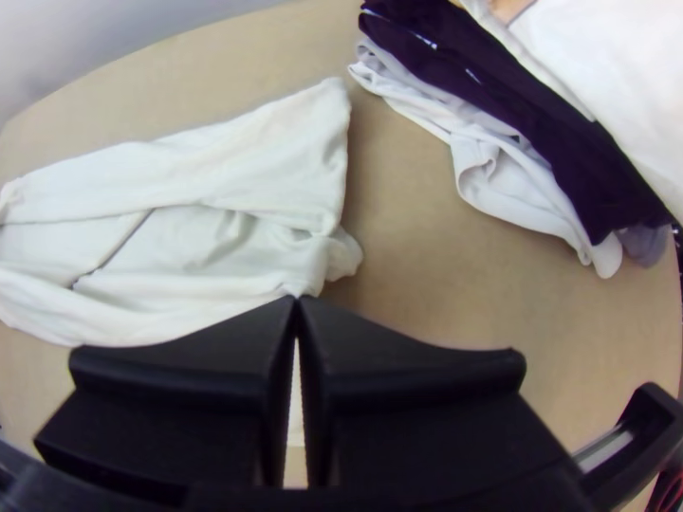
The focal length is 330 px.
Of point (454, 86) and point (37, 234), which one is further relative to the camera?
point (37, 234)

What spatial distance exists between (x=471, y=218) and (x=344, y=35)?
0.815 ft

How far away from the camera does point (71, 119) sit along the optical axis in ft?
1.178

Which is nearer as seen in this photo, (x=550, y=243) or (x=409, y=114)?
(x=550, y=243)

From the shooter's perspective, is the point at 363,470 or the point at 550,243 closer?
the point at 363,470

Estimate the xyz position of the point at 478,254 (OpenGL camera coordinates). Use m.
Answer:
(0.107, -0.001, -0.238)

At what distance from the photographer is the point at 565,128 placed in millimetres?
157

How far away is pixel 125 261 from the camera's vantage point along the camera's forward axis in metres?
0.279

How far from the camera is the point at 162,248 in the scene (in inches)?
10.83

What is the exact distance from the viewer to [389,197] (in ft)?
0.848

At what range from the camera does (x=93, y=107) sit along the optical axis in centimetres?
35.4

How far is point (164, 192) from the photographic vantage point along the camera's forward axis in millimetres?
267

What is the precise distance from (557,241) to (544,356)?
0.306 ft

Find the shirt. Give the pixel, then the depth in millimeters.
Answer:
(175,227), 278 millimeters

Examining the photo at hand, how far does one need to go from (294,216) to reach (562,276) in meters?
0.223

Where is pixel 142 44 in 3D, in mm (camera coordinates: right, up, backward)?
(-403, 433, -473)

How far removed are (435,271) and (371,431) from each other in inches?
8.37

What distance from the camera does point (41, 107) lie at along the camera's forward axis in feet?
1.310
